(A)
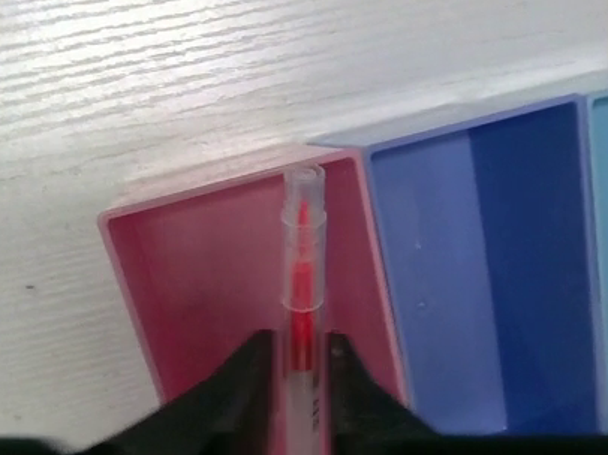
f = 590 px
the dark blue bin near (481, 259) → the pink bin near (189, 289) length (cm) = 12.8
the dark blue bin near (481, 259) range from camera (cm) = 26.1
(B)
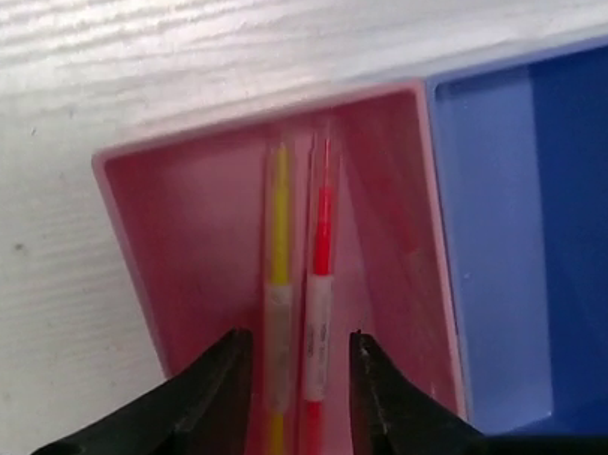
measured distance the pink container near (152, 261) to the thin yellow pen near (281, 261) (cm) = 4.3
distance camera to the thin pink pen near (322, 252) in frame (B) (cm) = 20.3
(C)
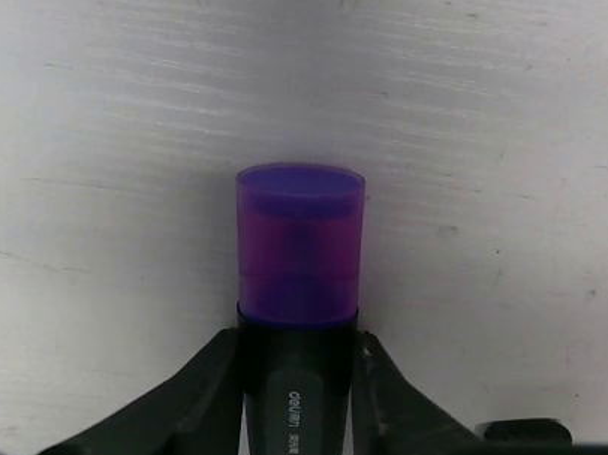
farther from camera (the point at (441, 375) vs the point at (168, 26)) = point at (441, 375)
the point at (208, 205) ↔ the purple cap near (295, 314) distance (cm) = 3.2
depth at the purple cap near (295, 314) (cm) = 12.5
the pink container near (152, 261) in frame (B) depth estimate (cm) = 19.4
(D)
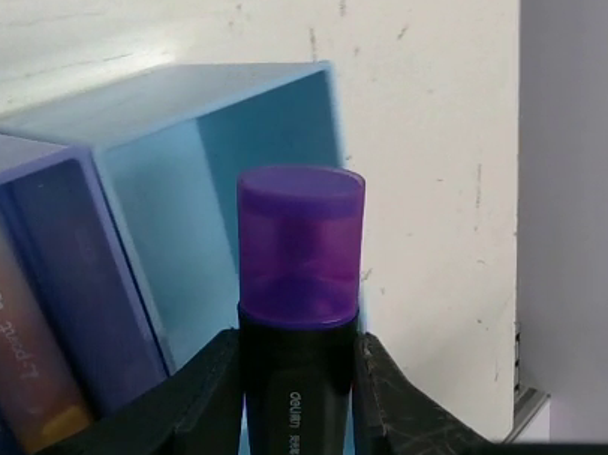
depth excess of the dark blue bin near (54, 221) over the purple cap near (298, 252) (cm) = 3.0
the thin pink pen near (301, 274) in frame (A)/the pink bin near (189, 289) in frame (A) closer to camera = thin pink pen
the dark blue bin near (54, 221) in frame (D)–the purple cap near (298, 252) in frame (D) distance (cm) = 6.9
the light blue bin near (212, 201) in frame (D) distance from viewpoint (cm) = 22.9
